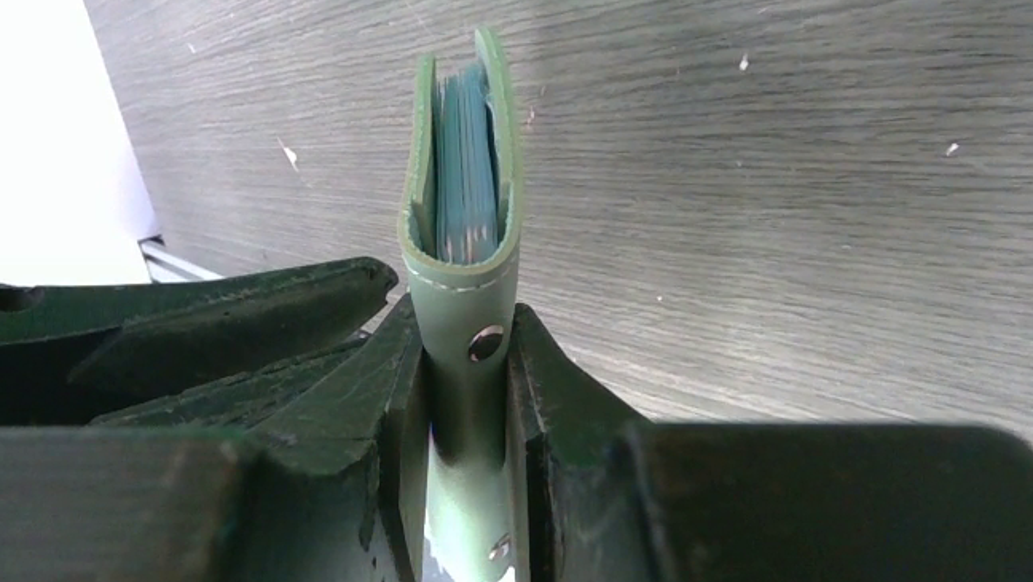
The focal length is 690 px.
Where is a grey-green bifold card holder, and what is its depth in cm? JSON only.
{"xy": [464, 174], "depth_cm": 11.5}
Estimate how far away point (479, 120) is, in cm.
12.2
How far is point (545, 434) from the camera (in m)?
0.078
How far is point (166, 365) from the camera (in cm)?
15.2
